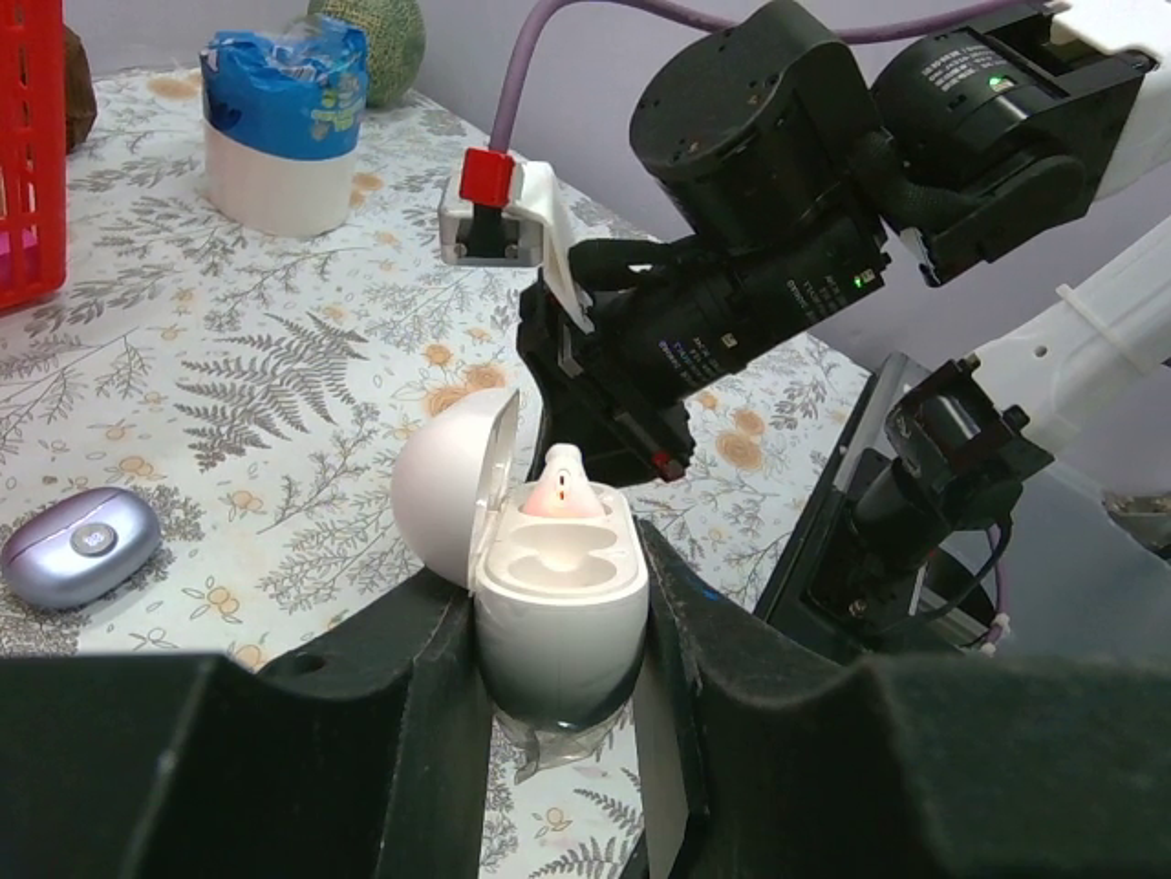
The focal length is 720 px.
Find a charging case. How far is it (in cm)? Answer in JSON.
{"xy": [558, 585], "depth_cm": 9.8}
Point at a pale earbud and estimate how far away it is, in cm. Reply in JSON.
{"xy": [562, 495], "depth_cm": 12.2}
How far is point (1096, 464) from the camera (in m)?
0.700
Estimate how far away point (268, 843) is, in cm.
4.4
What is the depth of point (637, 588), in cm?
10.0
